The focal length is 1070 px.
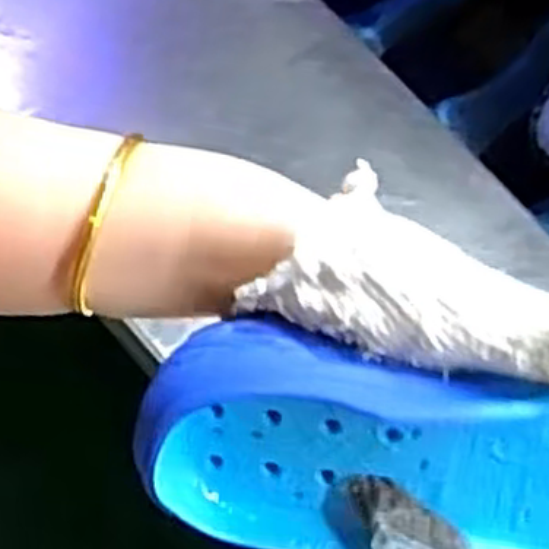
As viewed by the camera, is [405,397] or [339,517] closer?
[405,397]

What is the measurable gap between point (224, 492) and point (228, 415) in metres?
0.031

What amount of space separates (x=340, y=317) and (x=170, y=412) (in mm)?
59

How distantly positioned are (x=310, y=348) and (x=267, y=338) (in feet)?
0.044

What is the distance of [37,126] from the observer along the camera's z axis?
352 mm

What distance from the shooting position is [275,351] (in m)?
0.324

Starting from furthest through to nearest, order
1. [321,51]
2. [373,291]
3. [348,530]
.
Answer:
1. [321,51]
2. [348,530]
3. [373,291]

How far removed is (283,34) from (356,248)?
40.5cm

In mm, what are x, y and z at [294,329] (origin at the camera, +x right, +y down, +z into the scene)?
(6, 17, 327)

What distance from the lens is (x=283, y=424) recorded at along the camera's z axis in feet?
1.104

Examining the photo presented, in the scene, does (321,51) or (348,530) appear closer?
(348,530)

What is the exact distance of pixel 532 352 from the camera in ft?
1.001

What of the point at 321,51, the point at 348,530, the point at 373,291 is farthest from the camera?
the point at 321,51

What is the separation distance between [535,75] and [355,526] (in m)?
0.494

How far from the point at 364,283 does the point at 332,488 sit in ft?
0.247

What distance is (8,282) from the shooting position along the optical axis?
35.3 cm

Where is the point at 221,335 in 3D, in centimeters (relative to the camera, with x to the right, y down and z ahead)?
(-1.6, 1.9, 32.8)

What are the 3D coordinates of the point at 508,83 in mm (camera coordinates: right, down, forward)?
(161, -129, 750)

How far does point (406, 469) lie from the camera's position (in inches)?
13.39

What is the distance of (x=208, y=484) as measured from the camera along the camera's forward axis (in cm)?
34.8

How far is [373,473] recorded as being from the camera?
0.341 metres

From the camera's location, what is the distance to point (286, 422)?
33.6cm

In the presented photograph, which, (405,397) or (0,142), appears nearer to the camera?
(405,397)
